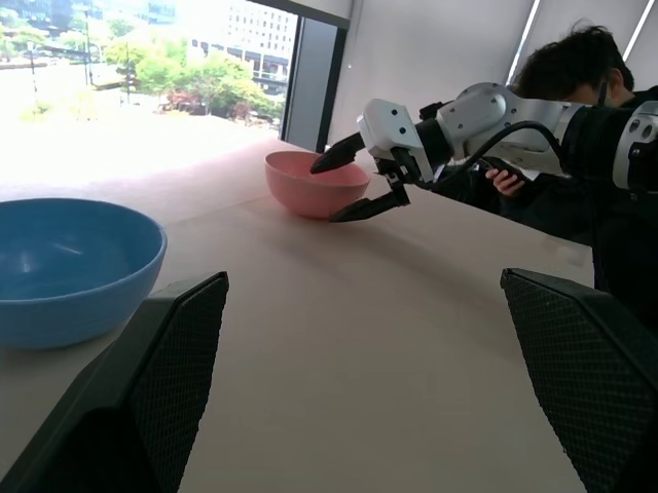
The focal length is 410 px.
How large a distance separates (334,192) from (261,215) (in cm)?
8.7

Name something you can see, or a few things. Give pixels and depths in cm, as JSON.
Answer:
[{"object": "pink bowl", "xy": [309, 185], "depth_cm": 45.2}]

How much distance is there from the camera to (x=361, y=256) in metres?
0.407

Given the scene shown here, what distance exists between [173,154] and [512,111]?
47.2cm

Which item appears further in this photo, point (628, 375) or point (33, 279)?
point (33, 279)

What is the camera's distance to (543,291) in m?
0.084

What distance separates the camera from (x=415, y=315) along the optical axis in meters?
0.327

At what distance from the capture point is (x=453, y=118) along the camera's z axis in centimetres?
36.1

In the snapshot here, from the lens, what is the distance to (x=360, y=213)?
1.382 feet

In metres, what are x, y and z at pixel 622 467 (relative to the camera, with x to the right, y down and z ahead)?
(0.045, 0.034, 0.062)

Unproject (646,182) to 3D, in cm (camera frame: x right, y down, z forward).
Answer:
(24.0, -5.1, 30.3)

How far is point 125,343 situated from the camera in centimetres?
6.6

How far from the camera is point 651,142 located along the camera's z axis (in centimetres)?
29.3

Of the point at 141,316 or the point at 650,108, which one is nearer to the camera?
the point at 141,316

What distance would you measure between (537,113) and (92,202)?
14.30 inches

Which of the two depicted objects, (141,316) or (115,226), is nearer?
(141,316)

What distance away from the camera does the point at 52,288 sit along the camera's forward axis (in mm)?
279

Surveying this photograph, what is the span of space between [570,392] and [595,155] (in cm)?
31.5
